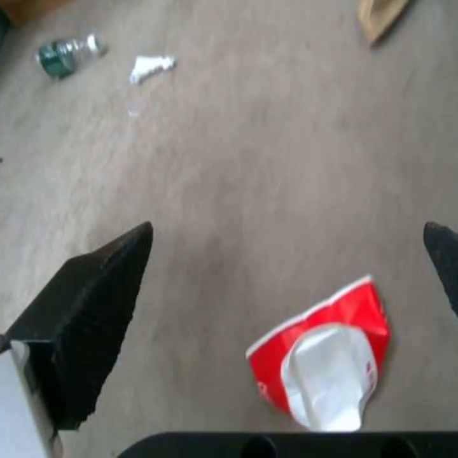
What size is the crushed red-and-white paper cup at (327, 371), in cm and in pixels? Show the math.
Real span: about 13.3 cm
Edge pixels: (273, 403), (389, 335)
Span in the image = sqrt((389 - 273)^2 + (403 - 335)^2) = 134 px
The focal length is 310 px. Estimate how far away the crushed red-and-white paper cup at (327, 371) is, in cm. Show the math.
Depth = focal length * real span / span in the image = 310 * 13.3 / 134 = 30.8 cm
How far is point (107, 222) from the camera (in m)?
0.552
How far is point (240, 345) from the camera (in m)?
0.380
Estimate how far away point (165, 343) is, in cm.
41.2
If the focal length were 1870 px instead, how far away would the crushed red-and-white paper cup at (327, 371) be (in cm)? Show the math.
Depth = focal length * real span / span in the image = 1870 * 13.3 / 134 = 185.6 cm
